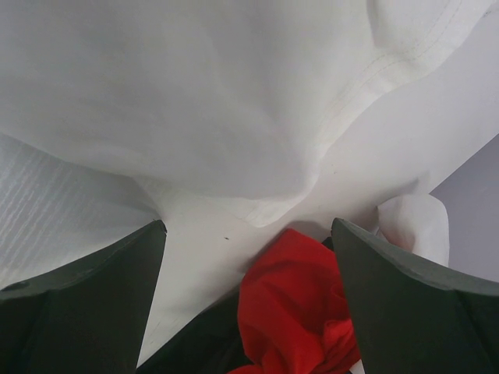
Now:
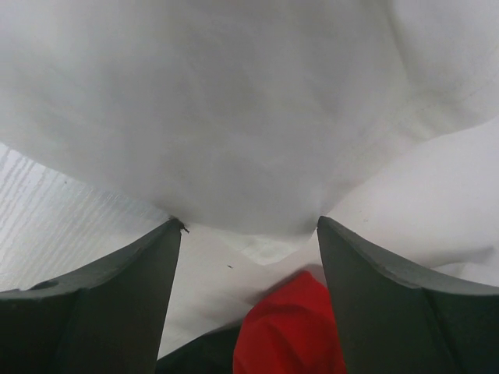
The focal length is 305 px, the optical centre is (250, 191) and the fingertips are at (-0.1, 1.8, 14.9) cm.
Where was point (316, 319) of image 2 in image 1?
[307, 267]
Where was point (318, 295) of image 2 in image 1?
[306, 247]
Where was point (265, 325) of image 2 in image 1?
[263, 284]
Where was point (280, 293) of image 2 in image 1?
[270, 253]
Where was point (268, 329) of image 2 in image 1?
[267, 287]
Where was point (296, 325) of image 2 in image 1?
[290, 277]
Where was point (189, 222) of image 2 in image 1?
[196, 199]
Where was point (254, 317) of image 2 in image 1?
[250, 281]
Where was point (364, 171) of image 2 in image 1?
[341, 127]
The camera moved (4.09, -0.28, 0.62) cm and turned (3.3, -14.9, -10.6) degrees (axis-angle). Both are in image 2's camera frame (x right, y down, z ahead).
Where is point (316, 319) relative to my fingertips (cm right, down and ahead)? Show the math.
Same point in image 1: (307, 267)
Lens distortion: small
Without the rotation = (307, 267) rotated by (-3.3, 14.9, 10.6) degrees = (378, 311)
Disparity in x = 378 − 316 = 62 px
Pixels from centre = 378 − 250 = 128 px
Depth = (focal length × move right − pixels from centre × move ahead) / disparity = (305 × 4.09 − 128 × 0.62) / 62 = (1247.45 − 79.36) / 62 = 1168.09 / 62 = 18.8 cm
Right of the camera = (x − centre x) × depth / focal length = (316 − 250) × 18.8 / 305 = 4.1 cm
Down from the camera = (y − centre y) × depth / focal length = (319 − 191) × 18.8 / 305 = 7.9 cm
From the fingertips = (right, down, depth) − fingertips = (4.1, 7.9, 18.8) − (-0.1, 1.8, 14.9) = (4.2, 6.1, 3.9) cm
Is that point where the fingertips would close? no
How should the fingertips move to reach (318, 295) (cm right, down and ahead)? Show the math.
Same point in image 1: (306, 247)
Lens distortion: small
Without the rotation = (306, 247) rotated by (-3.3, 14.9, 10.6) degrees = (381, 289)
Disparity in x = 381 − 318 = 63 px
Pixels from centre = 381 − 250 = 131 px
Depth = (focal length × move right − pixels from centre × move ahead) / disparity = (305 × 4.09 − 131 × 0.62) / 63 = (1247.45 − 81.22) / 63 = 1166.23 / 63 = 18.5 cm
Right of the camera = (x − centre x) × depth / focal length = (318 − 250) × 18.5 / 305 = 4.1 cm
Down from the camera = (y − centre y) × depth / focal length = (295 − 191) × 18.5 / 305 = 6.3 cm
From the fingertips = (right, down, depth) − fingertips = (4.1, 6.3, 18.5) − (-0.1, 1.8, 14.9) = (4.2, 4.5, 3.6) cm
Is that point where the fingertips would close? no
